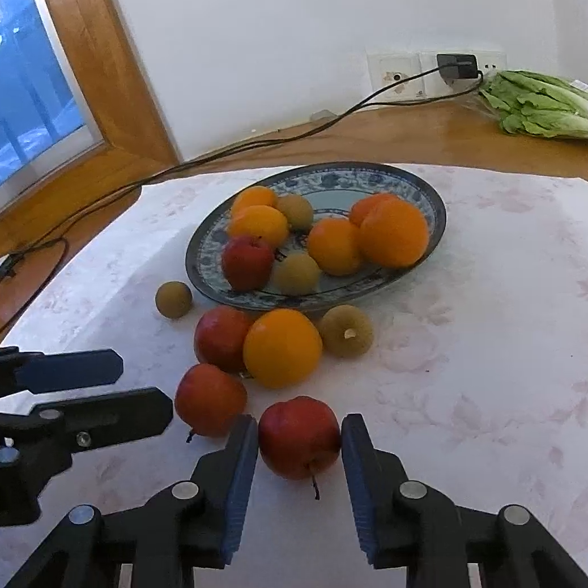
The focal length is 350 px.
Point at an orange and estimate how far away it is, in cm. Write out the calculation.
Location: (283, 346)
Endpoints: (253, 377), (309, 320)
Span in the image = sqrt((309 - 253)**2 + (377 - 320)**2) = 80 px
True span ~ 3.5 cm
Distance = focal length * true span / span in the image = 350 * 3.5 / 80 = 15.3 cm
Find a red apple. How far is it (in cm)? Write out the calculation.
Location: (248, 257)
Endpoints: (248, 235), (248, 291)
Span in the image = 291 - 235 = 56 px
True span ~ 3.2 cm
Distance = focal length * true span / span in the image = 350 * 3.2 / 56 = 20.0 cm
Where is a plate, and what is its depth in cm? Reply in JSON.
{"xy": [333, 186], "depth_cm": 27.1}
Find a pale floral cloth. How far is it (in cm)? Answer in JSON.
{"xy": [554, 365], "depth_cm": 13.3}
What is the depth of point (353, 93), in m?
0.456
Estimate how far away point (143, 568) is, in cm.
5.1
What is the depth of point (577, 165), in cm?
25.9
